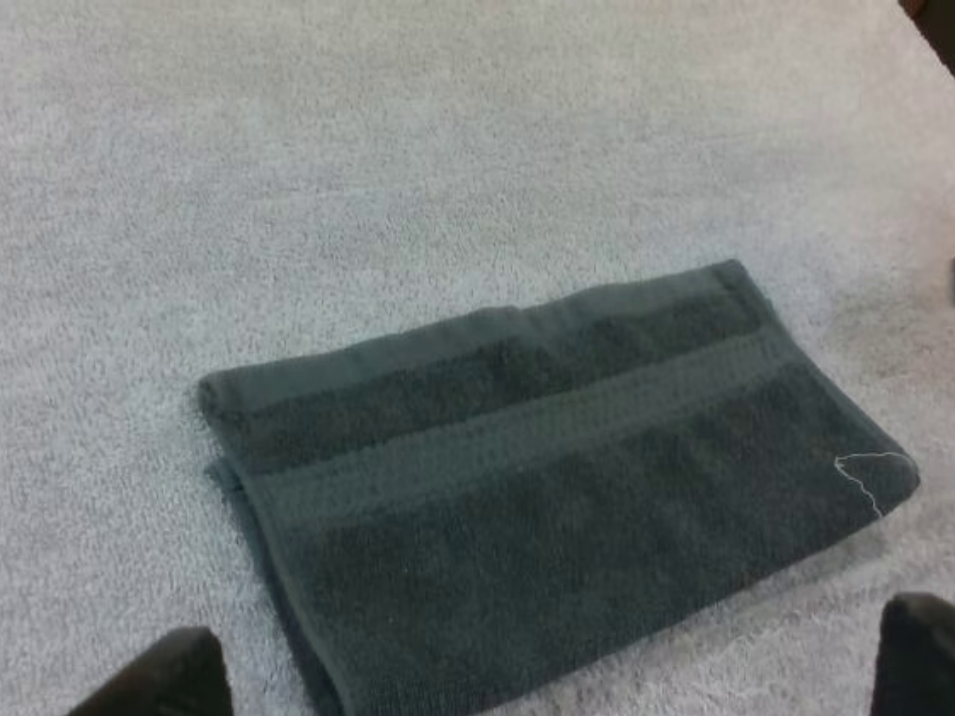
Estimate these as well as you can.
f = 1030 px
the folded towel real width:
15 centimetres
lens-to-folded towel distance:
41 centimetres
